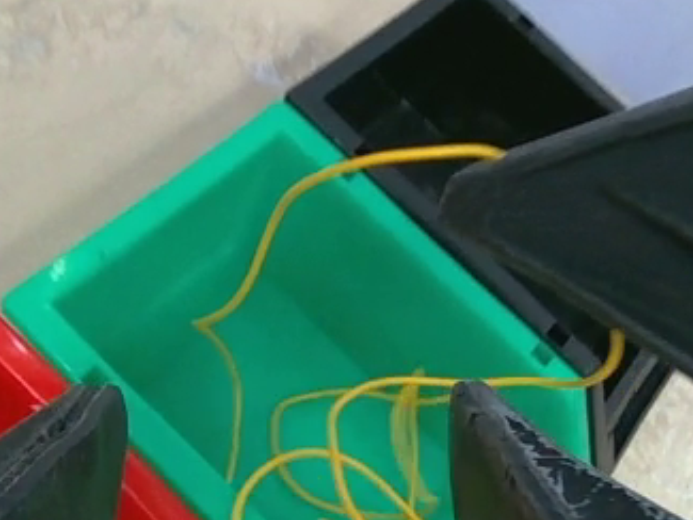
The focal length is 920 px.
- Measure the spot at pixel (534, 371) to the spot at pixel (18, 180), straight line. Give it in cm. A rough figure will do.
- 21 cm
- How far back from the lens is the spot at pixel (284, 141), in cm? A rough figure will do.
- Close to 31 cm.
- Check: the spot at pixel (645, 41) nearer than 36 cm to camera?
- no
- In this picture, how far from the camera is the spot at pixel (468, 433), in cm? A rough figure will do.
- Looks like 13 cm.
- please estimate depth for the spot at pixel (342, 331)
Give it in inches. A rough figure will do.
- I'd say 14 in.
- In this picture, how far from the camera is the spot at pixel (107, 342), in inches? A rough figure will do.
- It's 13 in away.
